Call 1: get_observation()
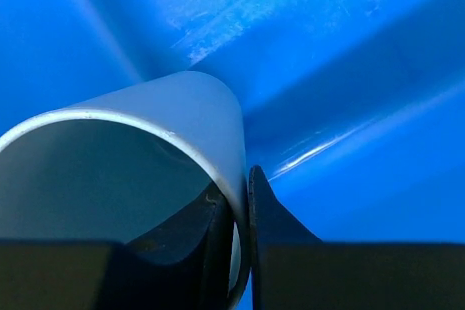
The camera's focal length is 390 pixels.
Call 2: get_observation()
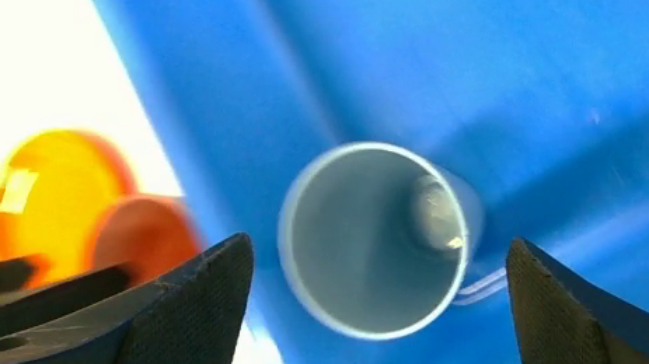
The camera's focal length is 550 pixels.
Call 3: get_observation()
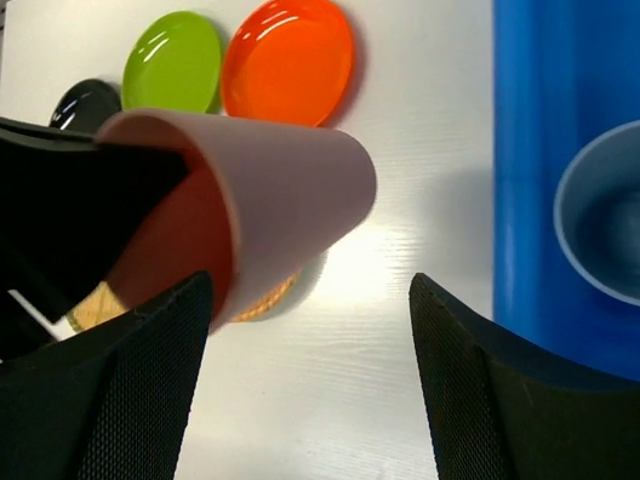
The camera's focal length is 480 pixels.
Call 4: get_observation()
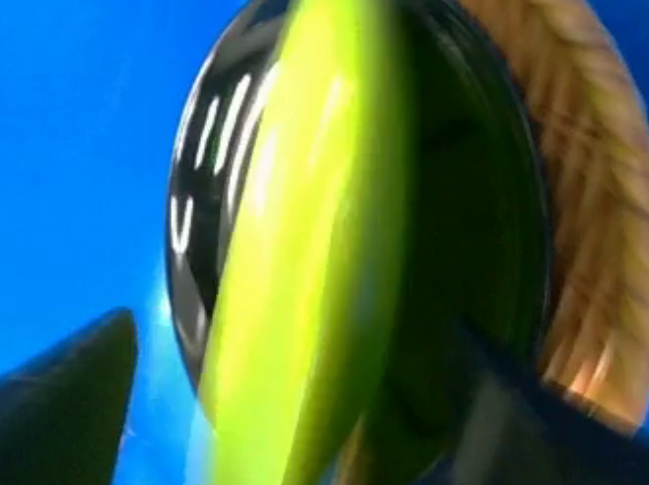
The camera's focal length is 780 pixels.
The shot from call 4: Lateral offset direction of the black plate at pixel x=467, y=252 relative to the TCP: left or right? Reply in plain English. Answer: It's right for the black plate at pixel x=467, y=252.
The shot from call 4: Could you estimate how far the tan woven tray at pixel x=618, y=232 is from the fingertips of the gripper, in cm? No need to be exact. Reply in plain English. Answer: Approximately 7 cm.
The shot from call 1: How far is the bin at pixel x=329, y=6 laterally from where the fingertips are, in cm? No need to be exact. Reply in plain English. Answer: Should be 5 cm right.
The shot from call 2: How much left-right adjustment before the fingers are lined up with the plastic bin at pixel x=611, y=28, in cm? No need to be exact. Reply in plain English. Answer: Around 13 cm right.
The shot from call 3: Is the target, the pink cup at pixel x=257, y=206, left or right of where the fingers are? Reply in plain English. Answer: Left, judging by the image.
